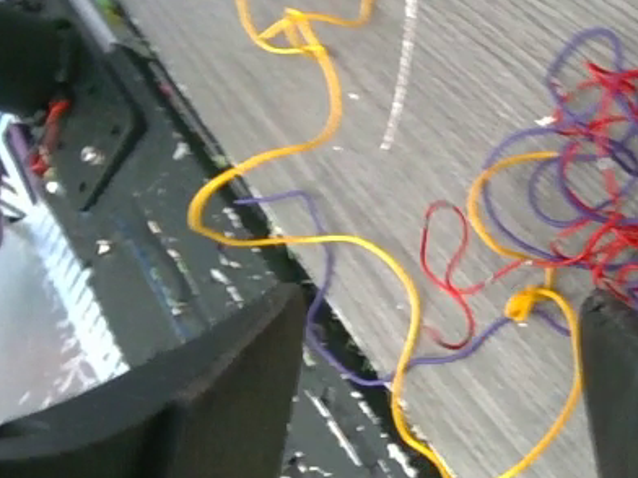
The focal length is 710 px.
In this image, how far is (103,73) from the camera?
1.399 ft

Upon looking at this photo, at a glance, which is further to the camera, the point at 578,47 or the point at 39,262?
the point at 39,262

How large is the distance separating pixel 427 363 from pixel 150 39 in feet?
0.854

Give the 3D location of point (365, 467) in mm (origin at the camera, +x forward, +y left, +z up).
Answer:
(275, -19, -88)

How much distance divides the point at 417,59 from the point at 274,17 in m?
0.095

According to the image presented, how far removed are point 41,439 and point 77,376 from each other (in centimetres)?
36.3

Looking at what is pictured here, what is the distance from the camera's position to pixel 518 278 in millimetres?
238

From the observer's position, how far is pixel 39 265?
0.462 metres

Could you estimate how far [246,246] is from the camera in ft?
1.111

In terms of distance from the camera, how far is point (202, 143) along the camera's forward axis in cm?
37.6

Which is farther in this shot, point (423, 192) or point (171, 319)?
point (171, 319)

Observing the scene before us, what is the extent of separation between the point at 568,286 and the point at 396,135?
0.320 ft

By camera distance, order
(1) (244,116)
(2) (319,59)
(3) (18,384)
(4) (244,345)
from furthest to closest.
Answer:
(3) (18,384), (1) (244,116), (2) (319,59), (4) (244,345)

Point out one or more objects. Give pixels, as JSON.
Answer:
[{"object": "loose yellow-orange strand", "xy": [306, 28]}]

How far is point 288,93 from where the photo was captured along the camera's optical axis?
0.331 metres

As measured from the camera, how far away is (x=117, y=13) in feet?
1.449

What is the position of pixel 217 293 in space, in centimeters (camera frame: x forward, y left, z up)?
(34.7, 4.6, -2.5)

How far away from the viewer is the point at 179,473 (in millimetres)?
88
